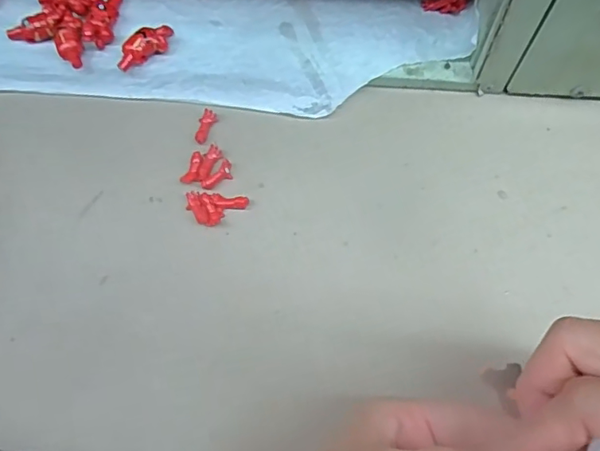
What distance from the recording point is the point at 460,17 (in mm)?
336

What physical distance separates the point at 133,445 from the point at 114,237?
0.119m

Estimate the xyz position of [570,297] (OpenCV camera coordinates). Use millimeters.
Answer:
(155, 41, 296)

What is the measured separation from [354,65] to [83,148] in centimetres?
18.2

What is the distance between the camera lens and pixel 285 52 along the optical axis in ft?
1.106

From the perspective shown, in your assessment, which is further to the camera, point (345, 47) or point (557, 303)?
point (345, 47)

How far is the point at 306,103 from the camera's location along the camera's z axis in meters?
0.338

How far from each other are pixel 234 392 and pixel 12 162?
204mm

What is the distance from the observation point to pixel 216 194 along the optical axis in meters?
0.317

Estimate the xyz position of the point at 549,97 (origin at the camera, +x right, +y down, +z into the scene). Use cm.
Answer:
(16.2, -8.3, 33.7)

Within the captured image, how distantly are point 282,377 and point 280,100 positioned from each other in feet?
0.571

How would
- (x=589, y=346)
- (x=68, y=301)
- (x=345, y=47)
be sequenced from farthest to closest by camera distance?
(x=345, y=47) > (x=68, y=301) > (x=589, y=346)

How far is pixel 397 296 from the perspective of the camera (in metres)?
0.301

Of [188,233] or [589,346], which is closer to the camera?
[589,346]

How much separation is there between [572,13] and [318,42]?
0.481 ft

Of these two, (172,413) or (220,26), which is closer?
(172,413)

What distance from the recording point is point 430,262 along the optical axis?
30.6 cm

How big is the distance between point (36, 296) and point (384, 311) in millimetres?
204

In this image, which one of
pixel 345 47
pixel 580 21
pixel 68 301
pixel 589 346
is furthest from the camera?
pixel 345 47

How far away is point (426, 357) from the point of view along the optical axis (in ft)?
0.945

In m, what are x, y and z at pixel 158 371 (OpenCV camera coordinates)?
(-0.079, 0.082, 0.291)

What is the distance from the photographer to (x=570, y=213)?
0.314 m

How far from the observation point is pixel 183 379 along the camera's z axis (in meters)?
0.289
